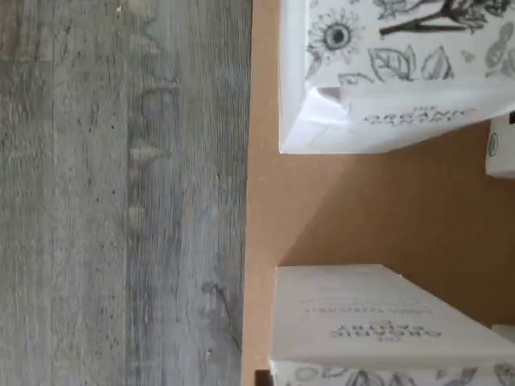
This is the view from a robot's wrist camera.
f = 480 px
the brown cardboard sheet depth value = 30.2 cm
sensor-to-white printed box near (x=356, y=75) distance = 11.5 cm
